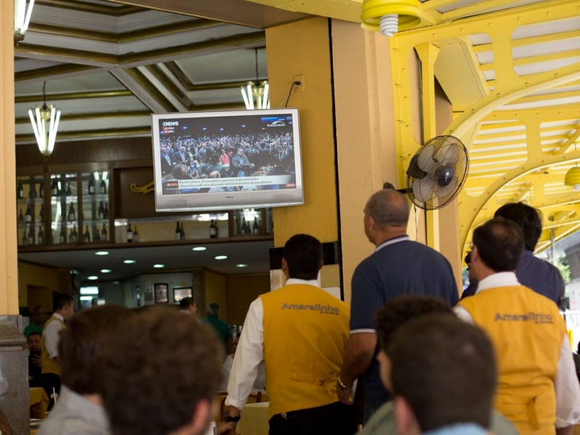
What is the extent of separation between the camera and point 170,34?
7913 mm

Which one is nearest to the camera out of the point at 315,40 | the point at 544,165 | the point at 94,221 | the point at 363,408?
the point at 363,408

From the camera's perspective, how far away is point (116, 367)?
1346 millimetres

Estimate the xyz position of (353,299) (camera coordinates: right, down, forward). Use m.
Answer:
(0.25, 0.32, 3.30)

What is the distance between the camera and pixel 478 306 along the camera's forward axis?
8.73 feet

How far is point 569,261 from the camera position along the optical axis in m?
29.8

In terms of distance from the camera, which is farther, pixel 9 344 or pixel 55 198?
pixel 55 198

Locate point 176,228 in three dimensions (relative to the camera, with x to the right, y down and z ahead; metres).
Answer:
(-1.62, 0.16, 11.95)

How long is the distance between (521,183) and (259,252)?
4887 mm

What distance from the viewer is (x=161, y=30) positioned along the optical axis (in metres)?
7.93

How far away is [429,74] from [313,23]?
1.11 metres

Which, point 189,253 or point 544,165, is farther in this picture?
point 189,253

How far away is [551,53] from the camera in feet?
25.5

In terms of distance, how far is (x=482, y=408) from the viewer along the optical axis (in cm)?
126

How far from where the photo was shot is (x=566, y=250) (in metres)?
30.1

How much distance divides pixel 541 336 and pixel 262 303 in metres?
1.24

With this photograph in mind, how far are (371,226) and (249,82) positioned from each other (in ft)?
16.8

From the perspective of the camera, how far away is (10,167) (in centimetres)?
391

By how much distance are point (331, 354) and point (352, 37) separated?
252 cm

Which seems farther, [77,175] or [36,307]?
[77,175]

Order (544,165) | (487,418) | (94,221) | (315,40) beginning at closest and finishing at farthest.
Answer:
(487,418)
(315,40)
(544,165)
(94,221)

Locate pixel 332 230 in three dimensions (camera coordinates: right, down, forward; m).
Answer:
(0.27, 0.08, 5.35)

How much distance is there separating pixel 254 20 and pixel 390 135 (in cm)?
118
